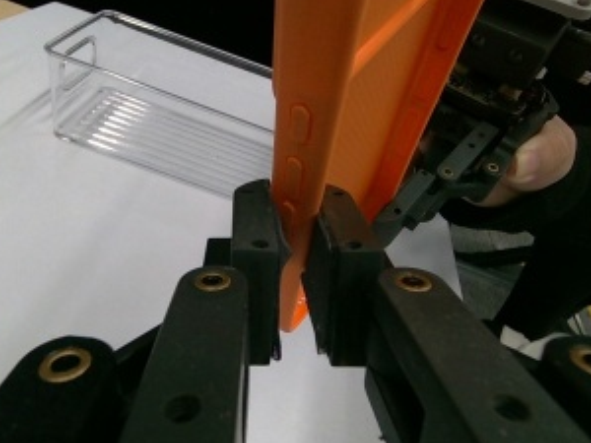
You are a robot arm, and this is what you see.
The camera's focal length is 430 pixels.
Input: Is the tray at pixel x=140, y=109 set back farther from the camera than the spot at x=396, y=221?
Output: Yes
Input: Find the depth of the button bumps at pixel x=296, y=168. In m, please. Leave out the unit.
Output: 0.085
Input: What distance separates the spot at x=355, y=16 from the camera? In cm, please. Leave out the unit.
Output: 6.2
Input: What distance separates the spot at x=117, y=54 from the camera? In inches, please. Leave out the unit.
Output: 17.8
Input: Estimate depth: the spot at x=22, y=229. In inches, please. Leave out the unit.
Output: 10.3
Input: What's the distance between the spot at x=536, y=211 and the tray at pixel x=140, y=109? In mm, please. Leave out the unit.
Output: 337
